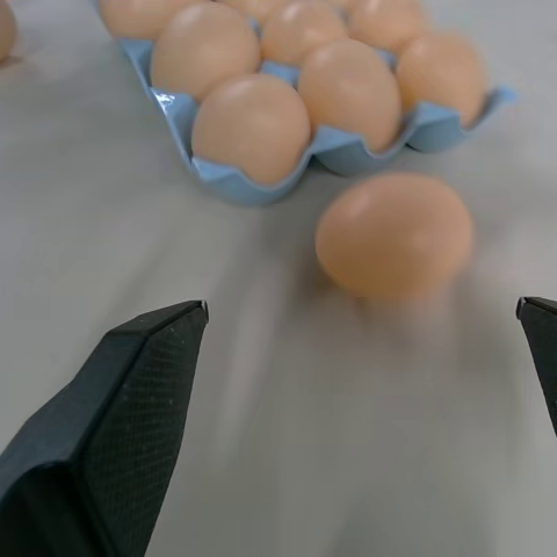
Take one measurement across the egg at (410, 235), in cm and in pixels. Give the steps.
Physical size ≈ 4.7 cm
Edge pixels: (316, 235), (472, 235)
Size in pixels = 472 − 316 = 156 px
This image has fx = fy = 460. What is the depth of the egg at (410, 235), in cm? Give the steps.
Distance = focal length × physical size / size in pixels = 460 × 4.7 / 156 = 13.9 cm
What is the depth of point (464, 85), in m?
0.185
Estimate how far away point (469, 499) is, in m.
0.107
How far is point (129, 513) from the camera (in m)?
0.064
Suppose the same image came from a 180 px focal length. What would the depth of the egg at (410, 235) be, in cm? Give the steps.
Distance = focal length × physical size / size in pixels = 180 × 4.7 / 156 = 5.4 cm
